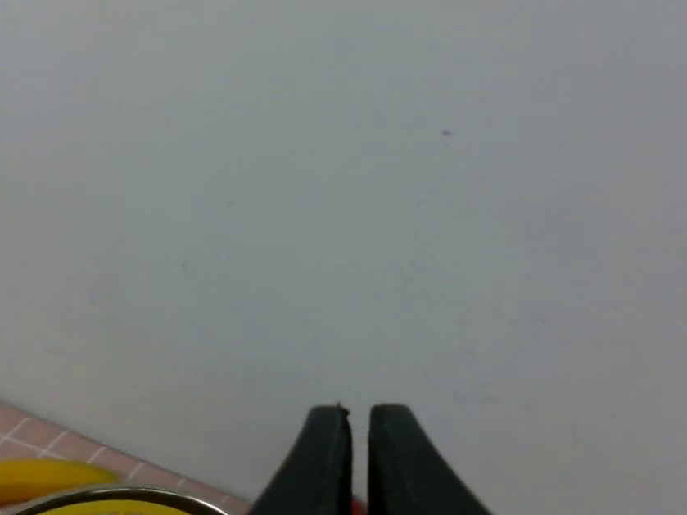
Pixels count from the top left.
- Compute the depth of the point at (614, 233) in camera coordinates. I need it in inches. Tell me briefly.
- Approximately 18.4 inches.
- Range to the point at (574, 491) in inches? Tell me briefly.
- Roughly 21.9 inches.
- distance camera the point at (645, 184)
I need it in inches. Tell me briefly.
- 17.6 inches from the camera.
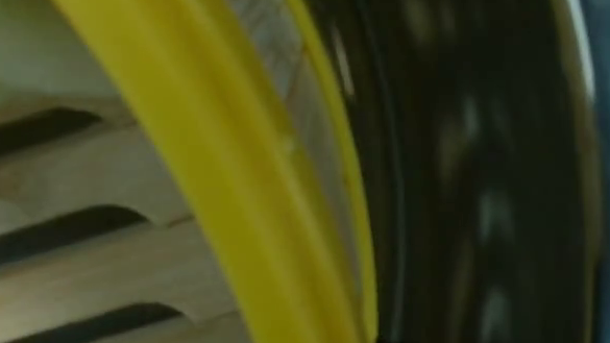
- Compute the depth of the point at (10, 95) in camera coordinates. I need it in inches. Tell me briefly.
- Approximately 4.3 inches.
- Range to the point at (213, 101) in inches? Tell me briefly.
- Roughly 2.6 inches.
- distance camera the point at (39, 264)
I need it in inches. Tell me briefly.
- 4.9 inches from the camera.
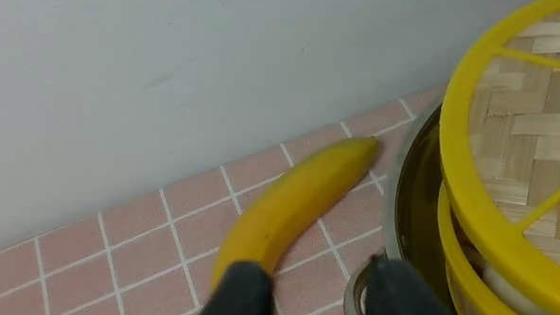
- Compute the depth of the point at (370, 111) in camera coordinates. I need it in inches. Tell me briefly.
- Approximately 24.6 inches.
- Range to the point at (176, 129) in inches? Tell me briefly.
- Roughly 23.5 inches.
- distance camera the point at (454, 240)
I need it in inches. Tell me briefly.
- 16.9 inches from the camera.
